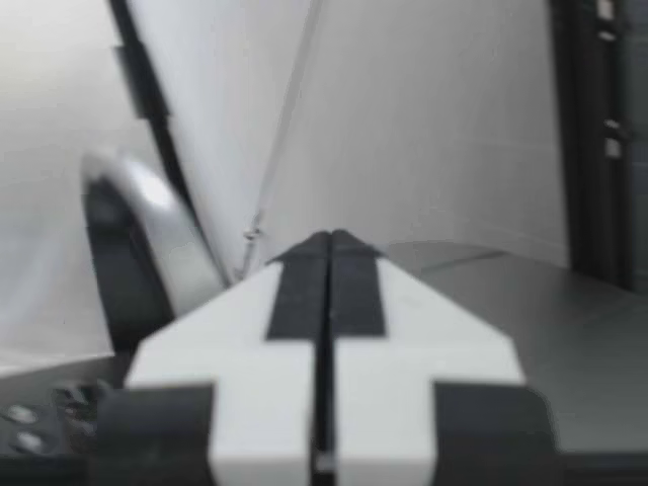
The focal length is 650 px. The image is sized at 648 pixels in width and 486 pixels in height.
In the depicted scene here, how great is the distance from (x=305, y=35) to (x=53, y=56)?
37.2cm

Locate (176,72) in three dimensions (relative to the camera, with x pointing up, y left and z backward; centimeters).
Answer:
(17.4, 13.9, -62.2)

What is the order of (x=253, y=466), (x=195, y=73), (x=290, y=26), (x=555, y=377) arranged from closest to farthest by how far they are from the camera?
(x=253, y=466) → (x=555, y=377) → (x=290, y=26) → (x=195, y=73)

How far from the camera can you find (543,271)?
0.28 metres

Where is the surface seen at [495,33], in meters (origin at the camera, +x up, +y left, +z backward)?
(0.102, -0.082, -0.302)

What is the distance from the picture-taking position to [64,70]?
2.240 feet

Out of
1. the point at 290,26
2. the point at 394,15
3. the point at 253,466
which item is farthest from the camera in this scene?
the point at 290,26

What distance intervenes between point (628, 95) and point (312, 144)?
26.8 centimetres

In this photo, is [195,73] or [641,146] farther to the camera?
[195,73]

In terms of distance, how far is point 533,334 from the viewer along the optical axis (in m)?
0.23

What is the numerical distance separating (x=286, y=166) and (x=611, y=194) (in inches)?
12.39

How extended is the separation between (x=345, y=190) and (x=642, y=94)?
249 mm

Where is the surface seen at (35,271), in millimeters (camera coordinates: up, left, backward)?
(-24, 354, -800)

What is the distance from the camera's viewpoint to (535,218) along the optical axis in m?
0.33

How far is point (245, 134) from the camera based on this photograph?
1.870ft

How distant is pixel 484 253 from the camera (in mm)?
300

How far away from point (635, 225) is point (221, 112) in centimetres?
40.6

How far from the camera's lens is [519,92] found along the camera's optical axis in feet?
1.00

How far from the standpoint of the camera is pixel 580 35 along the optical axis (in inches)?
9.48

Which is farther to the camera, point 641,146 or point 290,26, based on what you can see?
point 290,26

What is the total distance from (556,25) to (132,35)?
0.51 meters

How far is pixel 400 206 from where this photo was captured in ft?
1.39

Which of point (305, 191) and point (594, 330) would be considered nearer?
point (594, 330)
